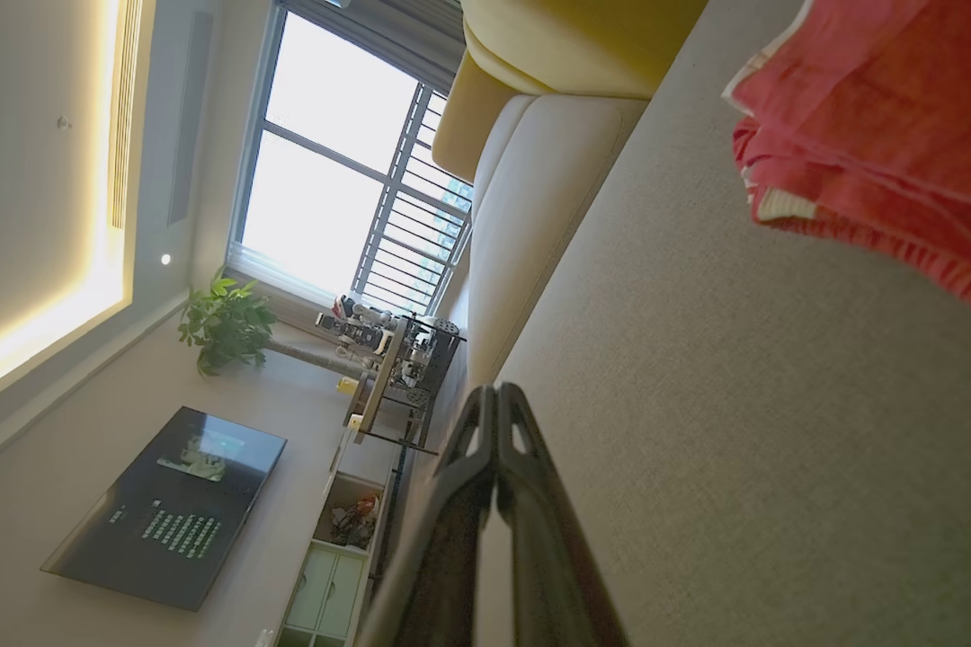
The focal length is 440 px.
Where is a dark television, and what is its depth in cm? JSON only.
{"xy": [167, 504], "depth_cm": 250.4}
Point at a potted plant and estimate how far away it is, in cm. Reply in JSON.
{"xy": [224, 328], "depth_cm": 349.6}
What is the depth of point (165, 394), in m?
3.159
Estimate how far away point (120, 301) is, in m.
3.046
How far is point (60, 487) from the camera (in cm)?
238.5
